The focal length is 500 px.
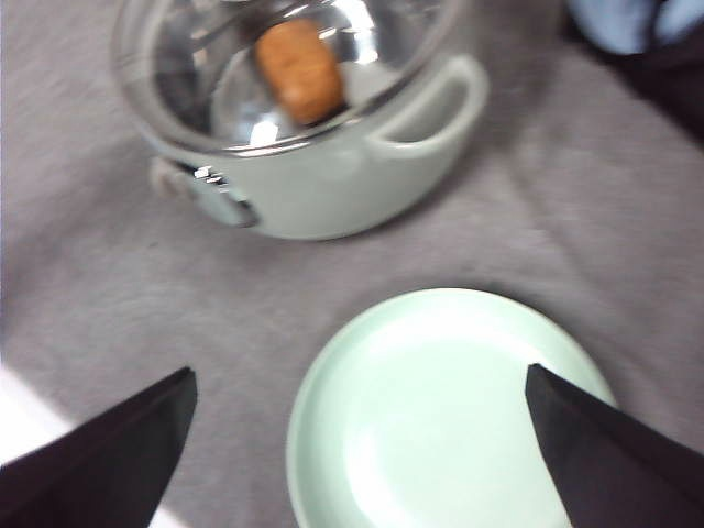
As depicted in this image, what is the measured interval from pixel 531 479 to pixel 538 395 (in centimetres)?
21.8

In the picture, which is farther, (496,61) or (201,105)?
(496,61)

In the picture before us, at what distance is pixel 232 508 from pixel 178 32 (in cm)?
34.2

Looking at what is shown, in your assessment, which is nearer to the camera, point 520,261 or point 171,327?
point 520,261

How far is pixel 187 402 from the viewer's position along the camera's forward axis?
11.8 cm

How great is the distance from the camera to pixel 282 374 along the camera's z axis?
371 millimetres

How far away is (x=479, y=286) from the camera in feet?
1.179

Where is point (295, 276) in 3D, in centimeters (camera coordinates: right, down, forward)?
(-5.3, 1.1, 39.8)

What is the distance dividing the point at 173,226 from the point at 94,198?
0.328ft

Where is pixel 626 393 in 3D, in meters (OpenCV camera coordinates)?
(0.165, 0.082, 0.313)

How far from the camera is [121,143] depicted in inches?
19.76

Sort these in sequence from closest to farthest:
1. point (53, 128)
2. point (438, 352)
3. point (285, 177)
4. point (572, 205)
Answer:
1. point (285, 177)
2. point (438, 352)
3. point (572, 205)
4. point (53, 128)

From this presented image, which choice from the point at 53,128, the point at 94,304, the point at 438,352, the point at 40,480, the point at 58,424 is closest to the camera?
the point at 40,480

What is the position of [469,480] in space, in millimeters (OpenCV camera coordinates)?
(67, 135, 310)

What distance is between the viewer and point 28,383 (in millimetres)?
422

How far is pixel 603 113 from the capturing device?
0.386 meters

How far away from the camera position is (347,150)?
11.27 inches

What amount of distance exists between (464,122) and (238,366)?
0.795 ft

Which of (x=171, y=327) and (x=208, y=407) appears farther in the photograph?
(x=171, y=327)

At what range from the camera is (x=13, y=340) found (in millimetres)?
442

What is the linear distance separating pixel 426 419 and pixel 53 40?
61.4 centimetres

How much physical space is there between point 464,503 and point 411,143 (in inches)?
8.59

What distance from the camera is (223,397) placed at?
14.77 inches
